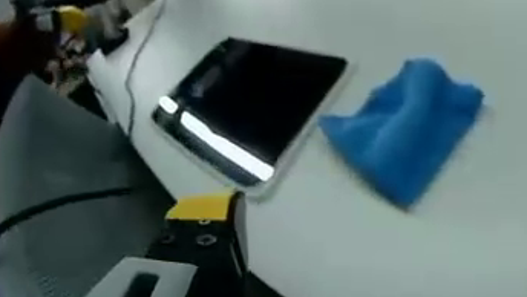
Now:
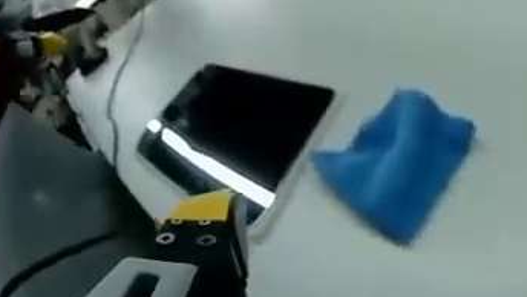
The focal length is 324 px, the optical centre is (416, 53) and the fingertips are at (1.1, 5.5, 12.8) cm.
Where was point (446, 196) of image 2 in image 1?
[452, 161]
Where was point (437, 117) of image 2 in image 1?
[446, 84]
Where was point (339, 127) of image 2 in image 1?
[349, 95]
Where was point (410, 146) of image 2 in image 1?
[418, 111]
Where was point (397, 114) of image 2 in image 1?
[407, 82]
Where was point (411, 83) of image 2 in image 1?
[422, 53]
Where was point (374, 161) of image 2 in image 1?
[380, 125]
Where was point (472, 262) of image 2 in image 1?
[474, 231]
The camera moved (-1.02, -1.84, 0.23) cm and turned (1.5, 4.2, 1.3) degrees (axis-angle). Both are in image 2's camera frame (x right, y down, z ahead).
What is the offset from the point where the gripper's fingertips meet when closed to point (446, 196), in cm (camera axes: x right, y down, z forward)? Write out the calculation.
Same point in image 1: (452, 161)
Lens distortion: too large to triangulate
Estimated depth: about 20.8 cm
Right of the camera: about 2.1 cm
Down from the camera: about 9.9 cm
Offset = (right, down, depth) - fingertips = (2.1, 9.9, 20.8) - (1.1, 5.5, 12.8) = (1.0, 4.4, 8.0) cm
Is that point where the fingertips would close? no
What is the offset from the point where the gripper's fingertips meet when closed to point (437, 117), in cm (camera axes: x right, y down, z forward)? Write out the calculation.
Same point in image 1: (446, 84)
Lens distortion: small
With the camera's turn undone = (446, 84) rotated by (-1.5, -4.2, -1.3) degrees = (423, 92)
Shift in y = 92 - 117 = -25 px
Pixels from centre = 92 - 53 = 39 px
Depth = (focal length * move down - pixels from centre * move ahead) / shift = (324 * (-1.84) - 39 * 0.23) / (-25) = (-596.16 - 8.97) / (-25) = -605.13 / (-25) = 24.2 cm
Right of the camera = (x - centre x) * depth / focal length = (437 - 416) * 24.2 / 324 = 1.6 cm
Down from the camera = (y - centre y) * depth / focal length = (117 - 53) * 24.2 / 324 = 4.8 cm
Offset = (right, down, depth) - fingertips = (1.6, 4.8, 24.2) - (1.1, 5.5, 12.8) = (0.5, -0.7, 11.4) cm
Is that point where the fingertips would close? no
